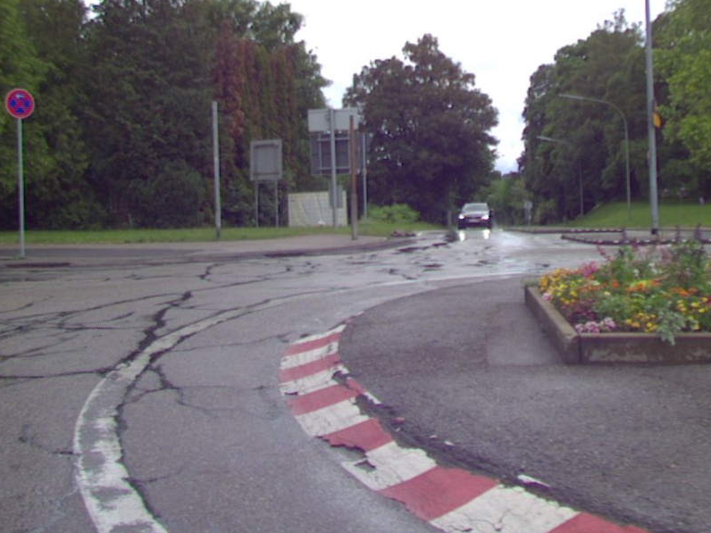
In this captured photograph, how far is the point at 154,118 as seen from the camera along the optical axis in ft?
113

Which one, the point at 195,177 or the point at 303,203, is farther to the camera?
the point at 303,203

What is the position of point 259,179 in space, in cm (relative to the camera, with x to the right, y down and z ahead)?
(-371, -333, 3477)

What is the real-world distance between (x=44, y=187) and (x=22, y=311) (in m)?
25.7

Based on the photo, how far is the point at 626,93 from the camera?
6224 cm

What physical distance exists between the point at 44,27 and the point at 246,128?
9.33 meters

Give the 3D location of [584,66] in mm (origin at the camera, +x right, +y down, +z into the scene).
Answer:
(20579, -17401, 77748)

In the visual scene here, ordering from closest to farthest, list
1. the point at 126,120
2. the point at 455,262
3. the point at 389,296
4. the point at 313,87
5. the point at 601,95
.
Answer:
1. the point at 389,296
2. the point at 455,262
3. the point at 126,120
4. the point at 313,87
5. the point at 601,95

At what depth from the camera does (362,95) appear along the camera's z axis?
77.6 m

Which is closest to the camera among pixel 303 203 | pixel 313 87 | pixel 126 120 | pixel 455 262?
pixel 455 262

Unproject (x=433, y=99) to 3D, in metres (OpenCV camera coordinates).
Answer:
(6.74, -13.91, 75.20)

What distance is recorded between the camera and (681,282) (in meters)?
6.83

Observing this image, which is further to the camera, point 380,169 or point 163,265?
point 380,169

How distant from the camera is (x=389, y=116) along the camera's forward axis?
7555 centimetres

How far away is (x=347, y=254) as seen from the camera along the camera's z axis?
20.4 metres

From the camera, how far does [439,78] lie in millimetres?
77153

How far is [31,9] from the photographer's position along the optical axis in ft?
116

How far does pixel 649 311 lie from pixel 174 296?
23.3 ft

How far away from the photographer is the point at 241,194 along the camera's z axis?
38.9 meters

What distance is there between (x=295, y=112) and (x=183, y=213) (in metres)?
13.7

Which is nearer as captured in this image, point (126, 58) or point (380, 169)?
point (126, 58)

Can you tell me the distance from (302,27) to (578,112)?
3029cm

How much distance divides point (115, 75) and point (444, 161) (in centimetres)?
4497
